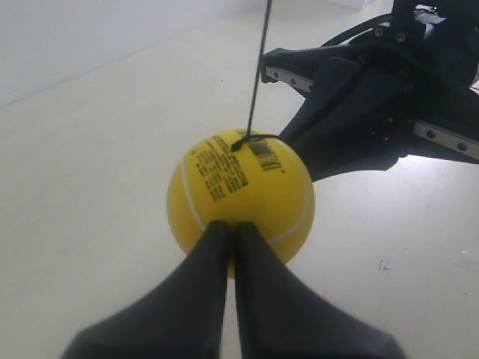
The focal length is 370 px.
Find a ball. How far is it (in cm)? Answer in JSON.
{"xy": [239, 197], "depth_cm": 13.2}
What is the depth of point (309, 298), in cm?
7.7
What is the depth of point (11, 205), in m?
0.359
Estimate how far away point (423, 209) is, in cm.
39.4
